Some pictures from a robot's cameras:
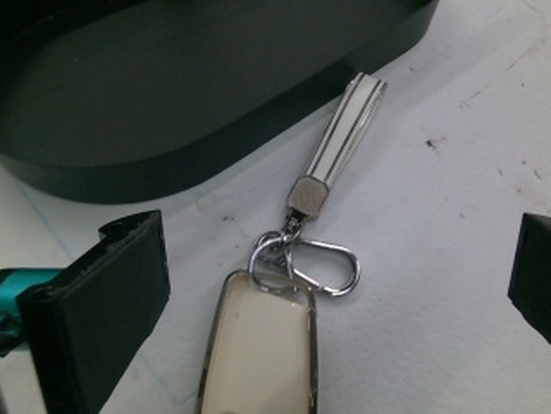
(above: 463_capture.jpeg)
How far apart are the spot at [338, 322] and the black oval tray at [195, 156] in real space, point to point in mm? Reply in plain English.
Just about 92 millimetres.

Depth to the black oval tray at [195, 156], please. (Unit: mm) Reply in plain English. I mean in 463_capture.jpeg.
Approximately 163 millimetres.

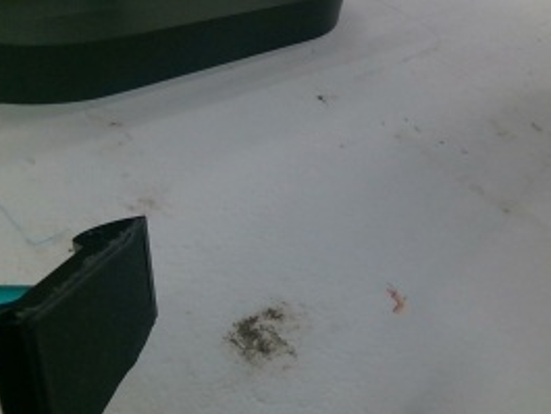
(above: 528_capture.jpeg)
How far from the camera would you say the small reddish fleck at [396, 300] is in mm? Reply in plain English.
Somewhere near 173 millimetres.

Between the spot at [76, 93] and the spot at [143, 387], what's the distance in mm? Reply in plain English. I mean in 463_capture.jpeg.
It comes to 152 millimetres.

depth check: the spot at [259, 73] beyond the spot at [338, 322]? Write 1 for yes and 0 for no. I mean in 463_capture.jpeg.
1

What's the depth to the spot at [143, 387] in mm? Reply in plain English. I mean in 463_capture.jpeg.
139 millimetres or so.

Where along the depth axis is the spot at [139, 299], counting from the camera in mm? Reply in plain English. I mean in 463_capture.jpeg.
Approximately 81 millimetres.

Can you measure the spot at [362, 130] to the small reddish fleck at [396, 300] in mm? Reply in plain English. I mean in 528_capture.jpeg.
Roughly 110 millimetres in a straight line.

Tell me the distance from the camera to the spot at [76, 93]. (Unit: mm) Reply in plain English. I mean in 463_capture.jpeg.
About 203 millimetres.

